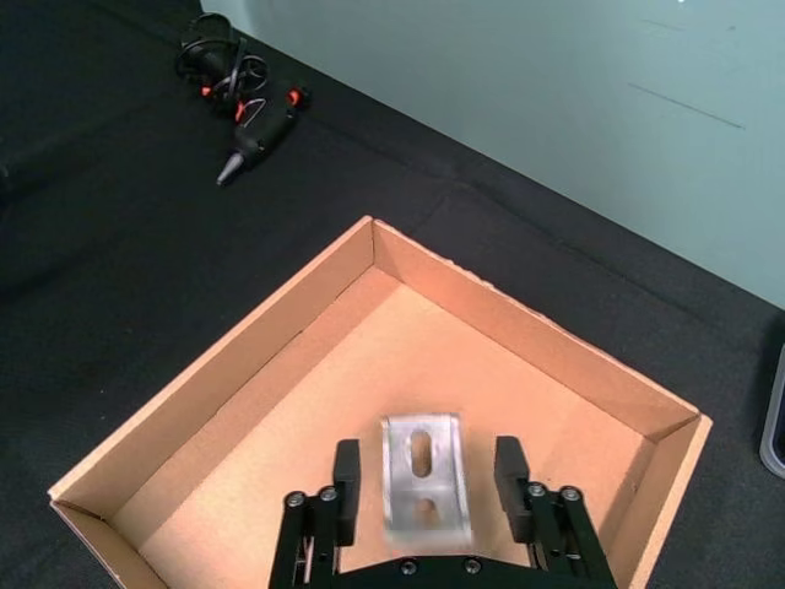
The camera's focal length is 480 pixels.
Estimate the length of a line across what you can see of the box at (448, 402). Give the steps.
Real size ~ 24.4 cm
Edges: (146, 403), (686, 402)
Size in pixels = sqrt((686 - 146)**2 + (403 - 402)**2) = 540 px
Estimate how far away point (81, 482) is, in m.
0.195
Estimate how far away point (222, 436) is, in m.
0.243
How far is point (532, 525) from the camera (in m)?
0.133
